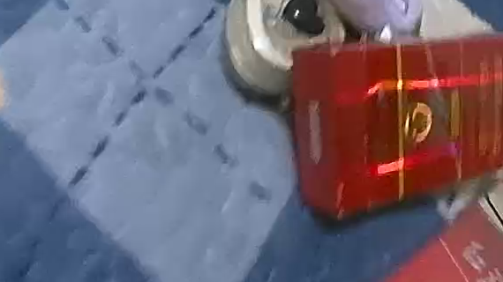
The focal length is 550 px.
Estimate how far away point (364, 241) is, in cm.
18.6
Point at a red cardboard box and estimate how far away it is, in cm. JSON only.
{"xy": [387, 122], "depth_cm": 16.5}
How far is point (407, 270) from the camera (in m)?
0.170
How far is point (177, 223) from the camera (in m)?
0.176
